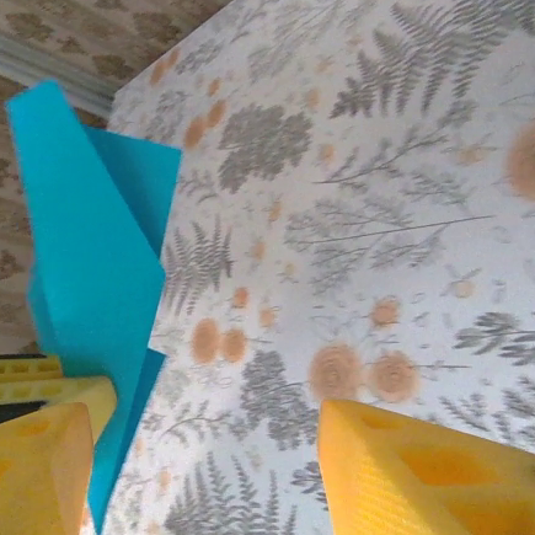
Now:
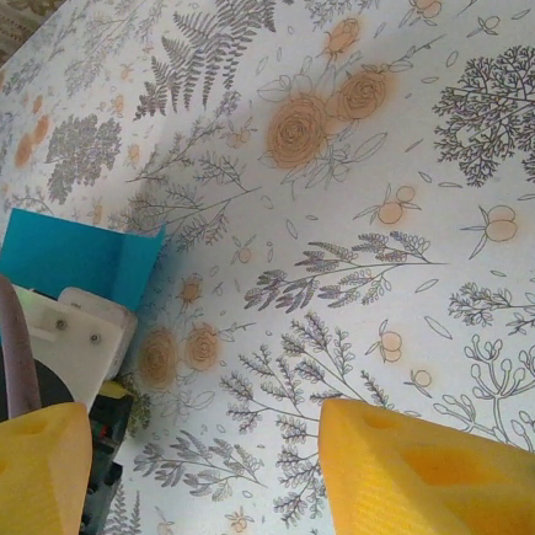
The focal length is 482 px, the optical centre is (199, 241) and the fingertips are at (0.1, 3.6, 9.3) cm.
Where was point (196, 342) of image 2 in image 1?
[385, 370]
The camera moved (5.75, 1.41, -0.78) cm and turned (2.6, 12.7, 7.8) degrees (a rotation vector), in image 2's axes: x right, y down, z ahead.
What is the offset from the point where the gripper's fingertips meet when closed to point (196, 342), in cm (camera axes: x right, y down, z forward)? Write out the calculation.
Match in image 1: (385, 370)
Lens distortion: small
Corrected for the turn = (385, 370) rotated by (-2.6, -12.7, -7.8) degrees = (288, 367)
Disparity in x = 288 - 196 = 92 px
Pixels from centre = 288 - 199 = 89 px
Depth = (focal length * move right - pixels from centre * move ahead) / disparity = (482 * 5.75 - 89 * (-0.78)) / 92 = (2771.5 - (-69.42)) / 92 = 2840.92 / 92 = 30.9 cm
Right of the camera = (x - centre x) * depth / focal length = (196 - 199) * 30.9 / 482 = -0.2 cm
Down from the camera = (y - centre y) * depth / focal length = (342 - 241) * 30.9 / 482 = 6.5 cm
From the fingertips = (right, down, depth) - fingertips = (-0.2, 6.5, 30.9) - (0.1, 3.6, 9.3) = (-0.3, 2.9, 21.6) cm
Would the fingertips close on that exact spot? no
